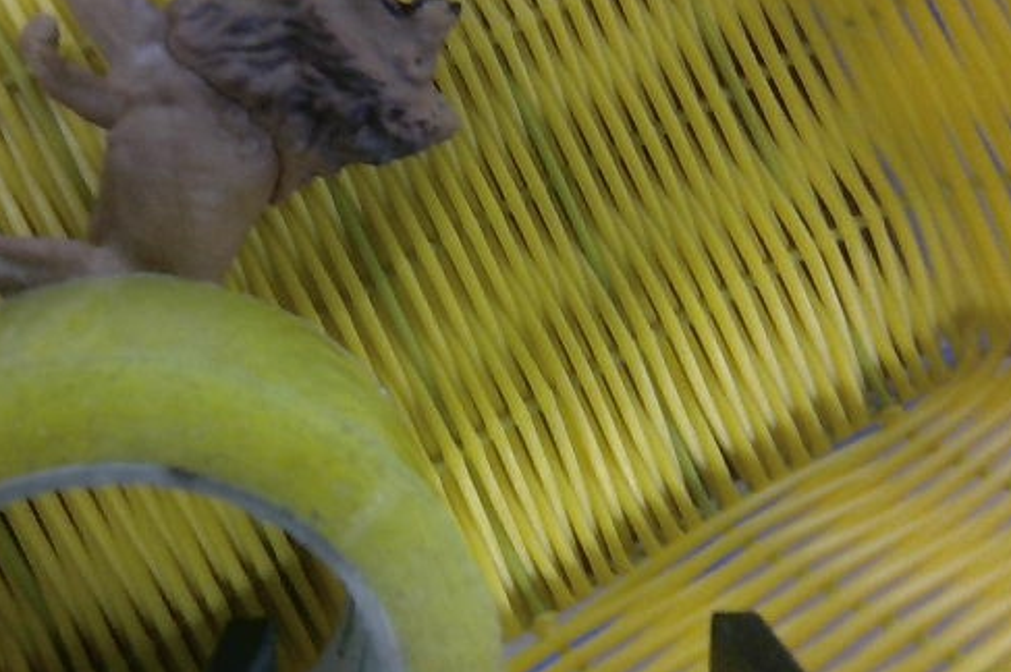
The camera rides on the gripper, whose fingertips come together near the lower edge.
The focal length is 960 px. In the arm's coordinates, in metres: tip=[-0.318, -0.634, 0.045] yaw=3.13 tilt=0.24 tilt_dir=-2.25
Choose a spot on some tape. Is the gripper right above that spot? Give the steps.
Tape: pixel (219, 395)
Spot straight below the gripper: (486, 660)
Offset right in the picture: about -0.042 m
Offset up in the picture: about 0.045 m
Picture right, in the arm's axes = (cos(yaw), sin(yaw)) = (cos(3.13), sin(3.13)) = (-1.000, 0.012)
Picture up, in the arm's axes = (-sin(yaw), cos(yaw)) = (-0.012, -1.000)
Move = offset right * picture right + offset up * picture up = -0.042 * (-1.000, 0.012) + 0.045 * (-0.012, -1.000) = (0.041, -0.046) m
Goal = tip + move = (-0.318, -0.634) + (0.041, -0.046) = (-0.277, -0.680) m
Distance to move = sqrt(0.041^2 + (-0.046)^2) = 0.062 m
Lined up (within 0.02 m)? 0.062 >= 0.02, so no
